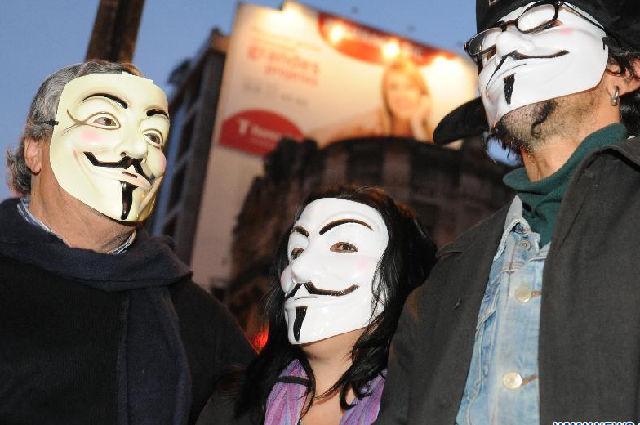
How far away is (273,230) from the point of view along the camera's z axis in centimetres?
1872

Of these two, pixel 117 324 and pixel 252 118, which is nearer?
pixel 117 324

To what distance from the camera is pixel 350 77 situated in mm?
15386

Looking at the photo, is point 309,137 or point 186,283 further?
point 309,137

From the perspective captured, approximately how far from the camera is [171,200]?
27784mm

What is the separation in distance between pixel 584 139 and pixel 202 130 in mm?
23863

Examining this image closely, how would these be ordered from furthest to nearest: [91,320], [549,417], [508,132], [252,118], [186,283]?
1. [252,118]
2. [186,283]
3. [91,320]
4. [508,132]
5. [549,417]

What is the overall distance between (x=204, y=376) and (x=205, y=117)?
74.8 ft

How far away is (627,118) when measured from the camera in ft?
9.92

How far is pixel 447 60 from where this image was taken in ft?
54.3

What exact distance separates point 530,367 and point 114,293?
2039 millimetres

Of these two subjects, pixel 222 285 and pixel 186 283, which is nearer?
pixel 186 283

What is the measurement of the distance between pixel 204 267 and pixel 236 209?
4.45 ft

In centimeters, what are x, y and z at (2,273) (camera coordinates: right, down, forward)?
(-140, 27, 331)

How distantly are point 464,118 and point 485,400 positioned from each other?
1446 millimetres

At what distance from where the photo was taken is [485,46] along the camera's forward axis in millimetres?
3120

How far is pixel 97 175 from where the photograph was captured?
358 centimetres

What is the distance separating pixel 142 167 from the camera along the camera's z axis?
369cm

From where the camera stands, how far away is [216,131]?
46.4ft

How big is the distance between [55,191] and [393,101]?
13.0 m

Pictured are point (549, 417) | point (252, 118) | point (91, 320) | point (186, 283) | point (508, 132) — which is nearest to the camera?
point (549, 417)

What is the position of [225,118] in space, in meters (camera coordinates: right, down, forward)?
(-1.77, -1.76, 14.10)

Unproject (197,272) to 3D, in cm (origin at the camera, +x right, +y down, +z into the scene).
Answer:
(-251, 123, 1534)
